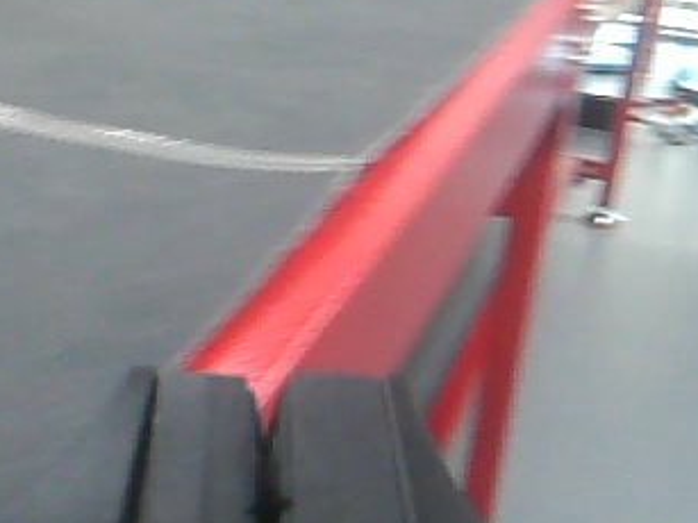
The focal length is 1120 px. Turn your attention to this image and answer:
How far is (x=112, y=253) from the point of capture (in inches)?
17.65

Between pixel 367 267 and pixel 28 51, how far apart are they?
1.094ft

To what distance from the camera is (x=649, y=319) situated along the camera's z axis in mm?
2163

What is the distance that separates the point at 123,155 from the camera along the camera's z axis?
549 mm

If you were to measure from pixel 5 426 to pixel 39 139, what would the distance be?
0.839 ft

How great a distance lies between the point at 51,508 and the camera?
3.63 inches

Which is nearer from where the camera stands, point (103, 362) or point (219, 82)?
point (103, 362)

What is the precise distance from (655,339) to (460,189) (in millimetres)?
1519

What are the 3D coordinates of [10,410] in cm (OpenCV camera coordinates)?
(-10.5, 4.7, 34.3)

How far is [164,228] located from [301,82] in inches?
9.31

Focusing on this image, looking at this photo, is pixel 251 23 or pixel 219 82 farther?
pixel 251 23

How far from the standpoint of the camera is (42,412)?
1.127ft

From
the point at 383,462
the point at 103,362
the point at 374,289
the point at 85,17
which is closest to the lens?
the point at 383,462

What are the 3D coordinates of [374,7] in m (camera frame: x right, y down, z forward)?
(0.021, -0.204, 0.890)

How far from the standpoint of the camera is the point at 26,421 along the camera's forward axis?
0.338 metres

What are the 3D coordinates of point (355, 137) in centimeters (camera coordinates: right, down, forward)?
(0.4, -6.7, 60.3)

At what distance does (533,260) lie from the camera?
1201 millimetres

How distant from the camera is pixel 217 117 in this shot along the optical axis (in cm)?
61.7

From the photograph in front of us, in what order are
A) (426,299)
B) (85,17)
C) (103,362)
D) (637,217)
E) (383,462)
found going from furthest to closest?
1. (637,217)
2. (85,17)
3. (426,299)
4. (103,362)
5. (383,462)

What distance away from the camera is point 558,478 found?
1.665 metres

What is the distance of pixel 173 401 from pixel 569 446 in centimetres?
168.8

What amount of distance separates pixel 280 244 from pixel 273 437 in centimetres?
36.0

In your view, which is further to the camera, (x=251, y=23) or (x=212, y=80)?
(x=251, y=23)
